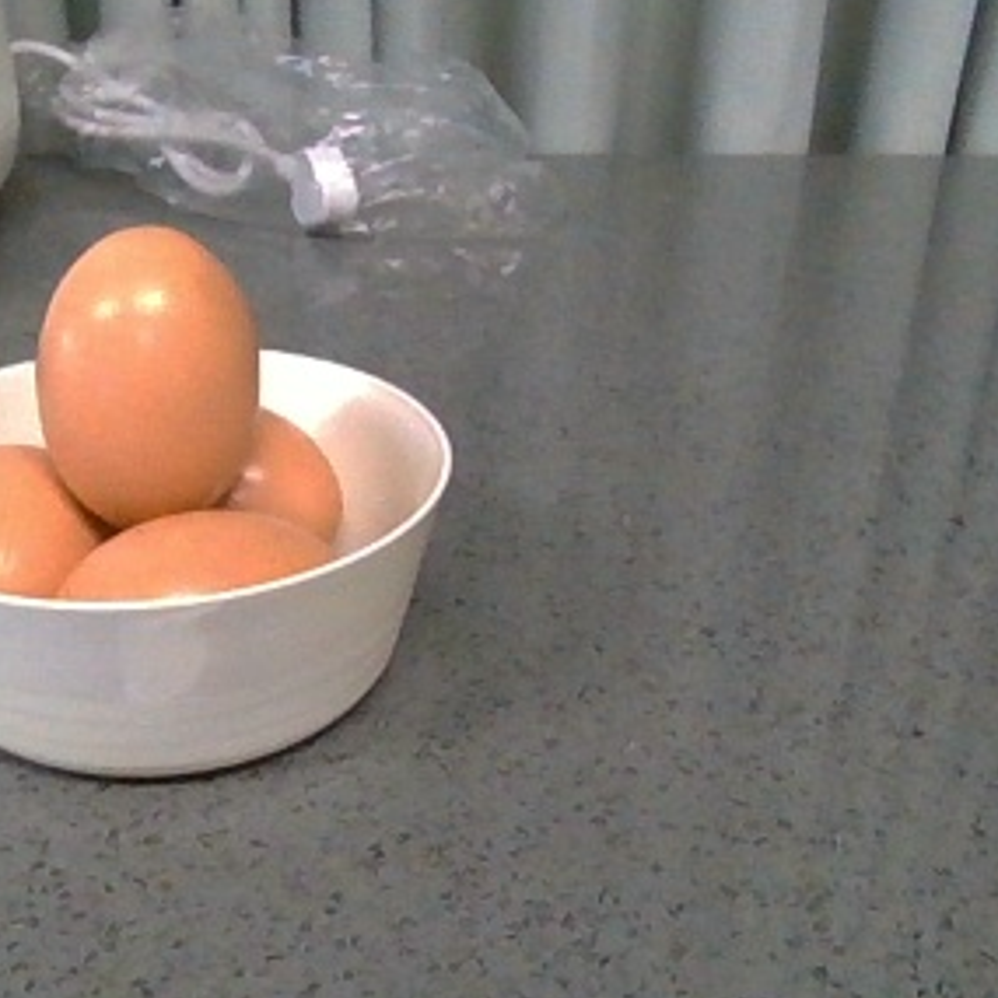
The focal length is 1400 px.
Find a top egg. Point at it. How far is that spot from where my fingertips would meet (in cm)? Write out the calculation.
Where the fingertips would meet: at (441, 928), depth: about 10.0 cm
Top egg: at (145, 369), depth: about 25.0 cm
Ahead = object depth - fingertip depth = 25.0 - 10.0 = 15.0 cm
Right of the fingertips: about -4.1 cm
Down from the fingertips: about -6.7 cm
Distance = sqrt(ahead^2 + right^2 + down^2) = sqrt(15.0^2 + (-4.1)^2 + (-6.7)^2) = 16.9 cm
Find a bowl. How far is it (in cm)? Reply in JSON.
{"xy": [138, 688], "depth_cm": 23.5}
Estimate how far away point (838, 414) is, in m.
0.405
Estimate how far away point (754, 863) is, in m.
0.239
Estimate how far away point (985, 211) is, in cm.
59.3
